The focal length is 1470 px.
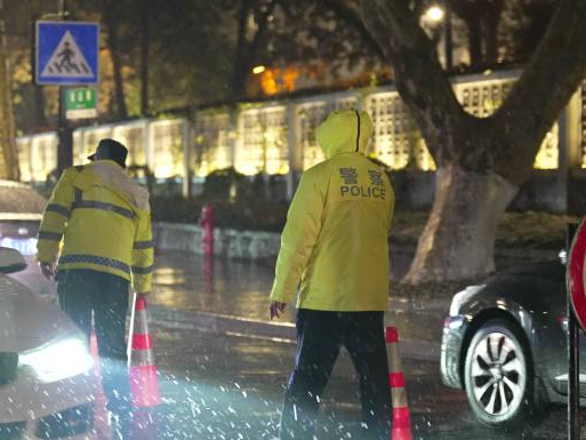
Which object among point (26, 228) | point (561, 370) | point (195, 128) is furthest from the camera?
point (195, 128)

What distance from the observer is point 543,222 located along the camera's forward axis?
2042 cm

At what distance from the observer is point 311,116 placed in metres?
27.1

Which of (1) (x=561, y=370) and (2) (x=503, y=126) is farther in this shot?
(2) (x=503, y=126)

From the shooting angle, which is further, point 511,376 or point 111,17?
point 111,17

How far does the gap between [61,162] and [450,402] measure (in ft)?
35.5

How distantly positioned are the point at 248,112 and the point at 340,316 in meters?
22.5

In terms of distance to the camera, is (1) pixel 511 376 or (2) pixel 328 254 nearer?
(2) pixel 328 254

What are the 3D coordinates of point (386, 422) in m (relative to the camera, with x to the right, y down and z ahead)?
(0.45, 0.97, 7.07)

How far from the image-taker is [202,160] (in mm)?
31340

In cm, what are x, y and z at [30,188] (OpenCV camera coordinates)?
(-272, -33, 1530)

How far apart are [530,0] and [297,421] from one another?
38116mm

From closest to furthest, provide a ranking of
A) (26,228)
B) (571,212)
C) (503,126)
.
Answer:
(26,228), (503,126), (571,212)

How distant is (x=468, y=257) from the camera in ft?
57.3

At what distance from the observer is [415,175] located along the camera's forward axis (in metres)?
23.8

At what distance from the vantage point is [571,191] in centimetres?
2081

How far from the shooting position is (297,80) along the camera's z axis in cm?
6656

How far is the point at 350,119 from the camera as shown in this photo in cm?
699

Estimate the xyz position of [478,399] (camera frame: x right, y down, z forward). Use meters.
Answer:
(1.16, 1.12, 9.20)

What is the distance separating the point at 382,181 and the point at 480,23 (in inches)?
1345

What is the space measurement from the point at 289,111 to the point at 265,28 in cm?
1466

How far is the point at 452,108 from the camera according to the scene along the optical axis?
57.1 ft

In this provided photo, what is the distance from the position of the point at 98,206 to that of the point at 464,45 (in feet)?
147
